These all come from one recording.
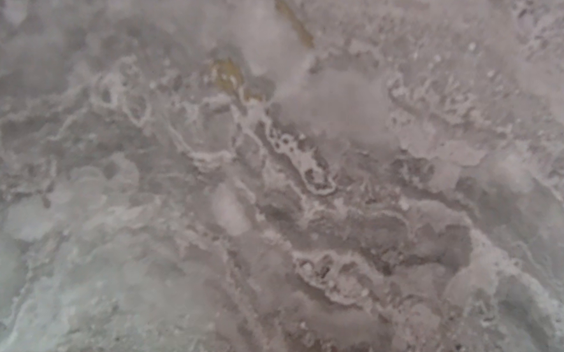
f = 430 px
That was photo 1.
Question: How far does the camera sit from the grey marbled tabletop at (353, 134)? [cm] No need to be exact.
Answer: Approximately 9 centimeters.

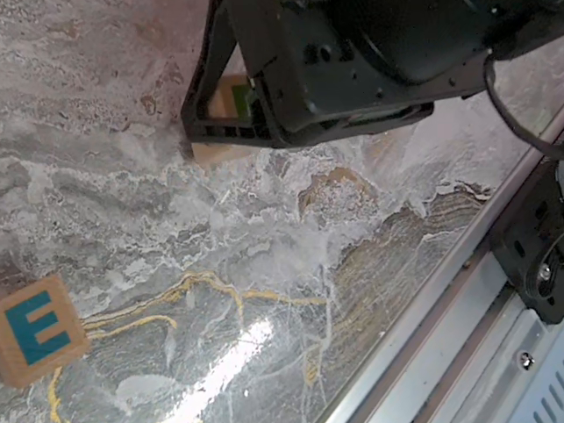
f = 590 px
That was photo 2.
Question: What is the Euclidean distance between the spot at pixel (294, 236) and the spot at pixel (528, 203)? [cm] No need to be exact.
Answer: Approximately 17 centimeters.

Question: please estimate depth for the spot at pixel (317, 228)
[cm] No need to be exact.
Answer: Approximately 31 centimeters.

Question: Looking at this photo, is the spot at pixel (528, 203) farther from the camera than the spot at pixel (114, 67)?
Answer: Yes.

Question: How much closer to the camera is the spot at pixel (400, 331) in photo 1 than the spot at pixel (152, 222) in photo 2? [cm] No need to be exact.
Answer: 17 centimeters.

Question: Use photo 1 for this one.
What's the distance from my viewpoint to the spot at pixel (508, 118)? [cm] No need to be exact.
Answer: Approximately 8 centimeters.

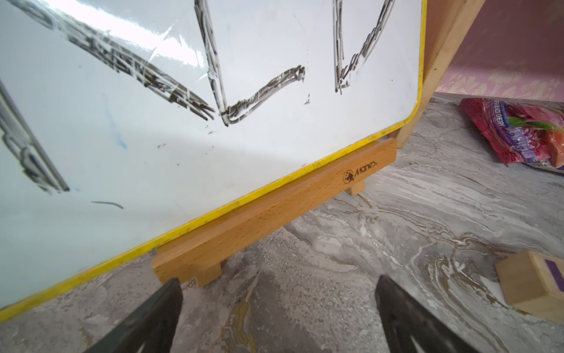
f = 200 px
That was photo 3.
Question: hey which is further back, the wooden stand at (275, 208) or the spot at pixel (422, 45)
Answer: The spot at pixel (422, 45).

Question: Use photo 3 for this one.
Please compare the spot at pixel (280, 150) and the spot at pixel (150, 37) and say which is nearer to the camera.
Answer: The spot at pixel (150, 37).

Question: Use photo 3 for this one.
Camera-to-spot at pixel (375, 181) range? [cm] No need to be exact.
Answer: Approximately 22 centimeters.

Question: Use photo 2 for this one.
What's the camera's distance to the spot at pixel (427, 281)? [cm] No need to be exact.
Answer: Approximately 35 centimeters.

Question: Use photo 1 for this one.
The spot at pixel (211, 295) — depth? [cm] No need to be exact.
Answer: Approximately 10 centimeters.

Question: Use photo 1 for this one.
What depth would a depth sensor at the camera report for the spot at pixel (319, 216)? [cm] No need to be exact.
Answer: Approximately 9 centimeters.

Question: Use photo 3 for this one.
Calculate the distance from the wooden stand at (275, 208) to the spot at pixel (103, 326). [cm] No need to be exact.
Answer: Approximately 14 centimeters.

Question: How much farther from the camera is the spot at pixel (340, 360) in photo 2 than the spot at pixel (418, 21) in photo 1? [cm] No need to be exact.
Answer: 22 centimeters.

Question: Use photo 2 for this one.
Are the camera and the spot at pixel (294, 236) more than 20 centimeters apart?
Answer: Yes.

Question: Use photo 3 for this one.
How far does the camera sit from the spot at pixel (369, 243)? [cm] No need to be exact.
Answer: Approximately 17 centimeters.

